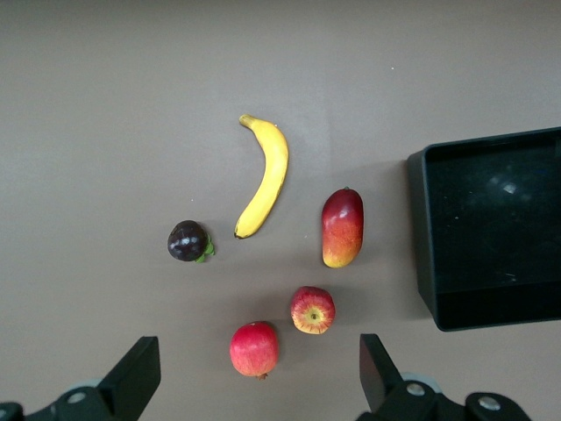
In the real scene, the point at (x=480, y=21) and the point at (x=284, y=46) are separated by 30.4 centimeters, point to point.
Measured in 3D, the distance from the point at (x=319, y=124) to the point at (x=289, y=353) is 37.8 centimeters.
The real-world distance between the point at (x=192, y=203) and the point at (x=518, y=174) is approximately 52.3 centimeters.
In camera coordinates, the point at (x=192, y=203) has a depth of 54.7 centimeters.
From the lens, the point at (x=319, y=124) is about 53.4 centimeters away.
